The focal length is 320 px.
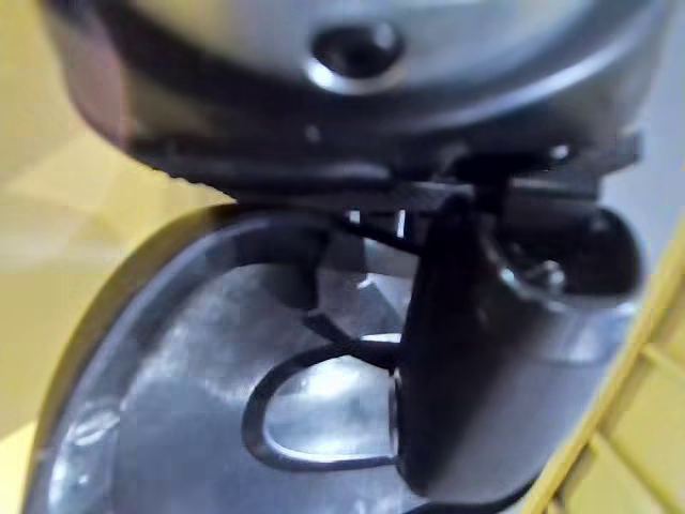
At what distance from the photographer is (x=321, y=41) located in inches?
2.38

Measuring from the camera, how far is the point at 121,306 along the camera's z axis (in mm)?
116

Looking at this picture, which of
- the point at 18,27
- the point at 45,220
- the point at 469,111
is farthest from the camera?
the point at 45,220

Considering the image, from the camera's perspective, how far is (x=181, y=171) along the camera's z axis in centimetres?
7.3

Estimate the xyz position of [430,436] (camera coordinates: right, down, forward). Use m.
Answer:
(0.016, 0.035, 0.068)

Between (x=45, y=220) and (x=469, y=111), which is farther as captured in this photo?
(x=45, y=220)

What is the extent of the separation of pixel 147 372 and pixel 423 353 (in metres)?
0.10

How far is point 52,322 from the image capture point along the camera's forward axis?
0.14 m

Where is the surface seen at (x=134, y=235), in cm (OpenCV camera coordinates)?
(-13.1, -2.3, 18.7)

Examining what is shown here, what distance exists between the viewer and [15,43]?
0.328 ft

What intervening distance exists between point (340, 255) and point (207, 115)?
4.6cm

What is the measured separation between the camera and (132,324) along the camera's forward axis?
0.12 meters

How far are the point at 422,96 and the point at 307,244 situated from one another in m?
0.05

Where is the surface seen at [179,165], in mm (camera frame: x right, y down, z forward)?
(-40, -24, 71)

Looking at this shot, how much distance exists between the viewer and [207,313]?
10.5cm

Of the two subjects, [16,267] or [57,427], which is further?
[16,267]

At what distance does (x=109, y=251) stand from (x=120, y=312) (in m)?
0.08

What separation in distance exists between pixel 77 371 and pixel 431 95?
10.8cm

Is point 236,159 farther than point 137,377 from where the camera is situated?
No

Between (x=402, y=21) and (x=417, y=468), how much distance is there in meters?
0.10

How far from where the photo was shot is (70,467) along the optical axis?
81mm

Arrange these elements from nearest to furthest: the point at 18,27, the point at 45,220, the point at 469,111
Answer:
the point at 469,111
the point at 18,27
the point at 45,220

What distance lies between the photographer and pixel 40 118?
11.9 centimetres
